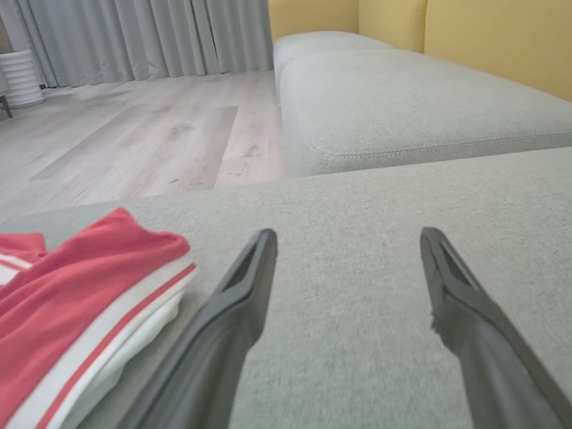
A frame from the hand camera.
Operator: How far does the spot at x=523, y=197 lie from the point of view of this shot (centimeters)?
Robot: 26
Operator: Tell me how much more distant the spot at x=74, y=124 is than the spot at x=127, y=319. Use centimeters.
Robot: 207
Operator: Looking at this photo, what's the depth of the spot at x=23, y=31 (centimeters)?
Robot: 330
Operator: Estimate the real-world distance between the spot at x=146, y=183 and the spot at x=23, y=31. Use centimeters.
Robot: 292
